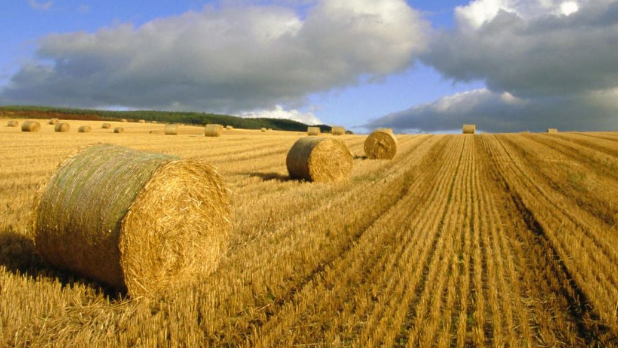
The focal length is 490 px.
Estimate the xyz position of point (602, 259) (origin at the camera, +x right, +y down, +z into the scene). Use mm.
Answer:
(4066, 1198, 6298)

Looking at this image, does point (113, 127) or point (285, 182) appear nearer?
point (285, 182)

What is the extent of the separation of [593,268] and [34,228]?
685cm

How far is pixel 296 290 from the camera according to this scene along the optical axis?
18.3 feet

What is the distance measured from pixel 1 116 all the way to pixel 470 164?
210 feet

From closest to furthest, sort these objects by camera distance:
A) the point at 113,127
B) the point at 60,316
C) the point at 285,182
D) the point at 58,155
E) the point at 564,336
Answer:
the point at 564,336, the point at 60,316, the point at 285,182, the point at 58,155, the point at 113,127

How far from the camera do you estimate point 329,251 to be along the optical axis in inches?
278

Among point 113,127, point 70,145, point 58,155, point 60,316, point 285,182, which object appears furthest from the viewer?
point 113,127

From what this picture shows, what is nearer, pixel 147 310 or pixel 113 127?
pixel 147 310

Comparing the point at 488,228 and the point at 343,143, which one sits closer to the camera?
the point at 488,228

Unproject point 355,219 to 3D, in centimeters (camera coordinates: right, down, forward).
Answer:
(90, 85, 910)

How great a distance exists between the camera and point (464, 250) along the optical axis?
715 cm

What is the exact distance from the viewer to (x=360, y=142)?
34257 millimetres

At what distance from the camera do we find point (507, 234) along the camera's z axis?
809 cm

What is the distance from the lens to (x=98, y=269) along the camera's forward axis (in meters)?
5.83

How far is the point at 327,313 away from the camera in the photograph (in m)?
4.90

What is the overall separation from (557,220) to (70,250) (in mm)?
7878

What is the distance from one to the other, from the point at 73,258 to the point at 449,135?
141 feet

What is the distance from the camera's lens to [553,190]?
41.1 feet

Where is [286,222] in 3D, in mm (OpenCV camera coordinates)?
(-340, 843, 8862)

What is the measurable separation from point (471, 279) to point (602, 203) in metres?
6.56

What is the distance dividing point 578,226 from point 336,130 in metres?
36.4

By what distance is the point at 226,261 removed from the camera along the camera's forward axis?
22.5ft
